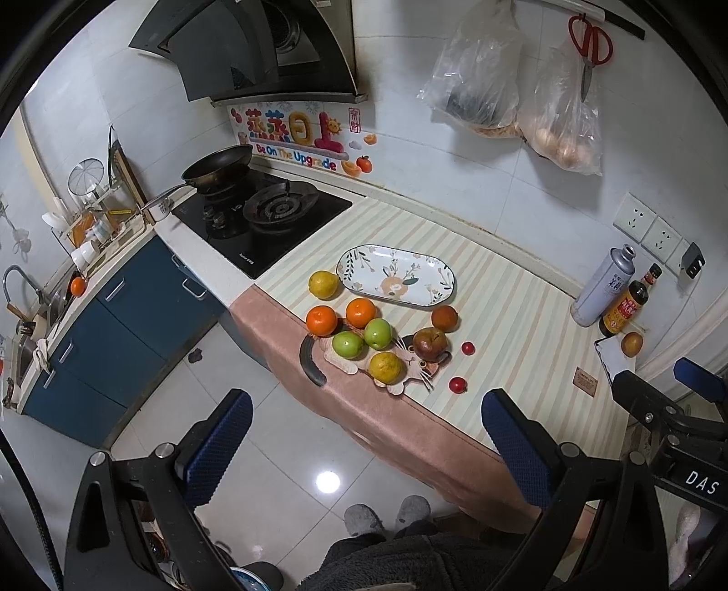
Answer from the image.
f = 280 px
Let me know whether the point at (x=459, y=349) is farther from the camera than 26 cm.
Yes
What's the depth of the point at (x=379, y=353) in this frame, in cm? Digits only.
50.8
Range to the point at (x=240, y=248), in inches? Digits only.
29.7
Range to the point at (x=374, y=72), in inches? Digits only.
20.7
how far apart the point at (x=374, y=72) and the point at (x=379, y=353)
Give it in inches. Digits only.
27.1
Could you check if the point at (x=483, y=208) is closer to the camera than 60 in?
Yes
